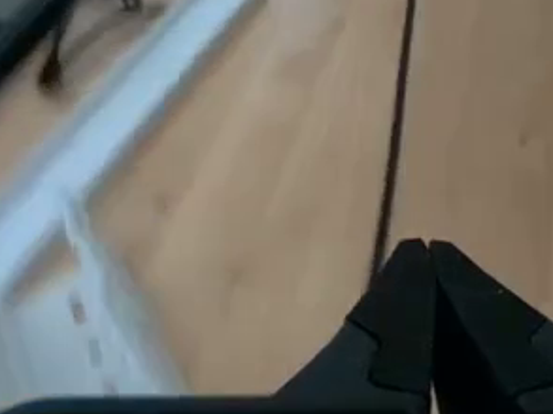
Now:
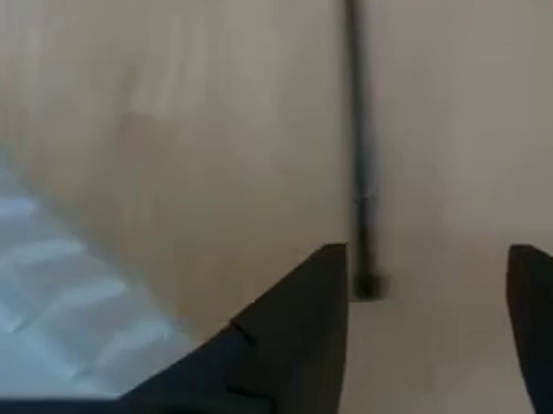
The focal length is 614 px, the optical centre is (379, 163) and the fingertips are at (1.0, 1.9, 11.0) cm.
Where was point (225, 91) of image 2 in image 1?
[288, 281]
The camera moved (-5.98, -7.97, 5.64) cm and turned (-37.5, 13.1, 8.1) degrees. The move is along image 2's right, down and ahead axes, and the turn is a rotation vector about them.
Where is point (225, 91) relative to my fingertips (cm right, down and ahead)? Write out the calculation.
Same point in image 1: (288, 281)
Lens distortion: small
Corrected for the turn = (288, 281) rotated by (37.5, -13.1, -8.1) degrees = (104, -125)
Parallax in y = -125 - 91 = -216 px
Pixels from centre = -125 - 163 = -288 px
Depth = (focal length × move down - pixels from centre × move ahead) / parallax = (614 × (-7.97) - (-288) × 5.64) / (-216) = (-4893.58 - (-1624.32)) / (-216) = -3269.26 / (-216) = 15.1 cm
Right of the camera = (x - centre x) × depth / focal length = (225 - 379) × 15.1 / 614 = -3.8 cm
Down from the camera = (y - centre y) × depth / focal length = (91 - 163) × 15.1 / 614 = -1.8 cm
Offset = (right, down, depth) - fingertips = (-3.8, -1.8, 15.1) - (1.0, 1.9, 11.0) = (-4.8, -3.7, 4.1) cm
Between the fingers? no
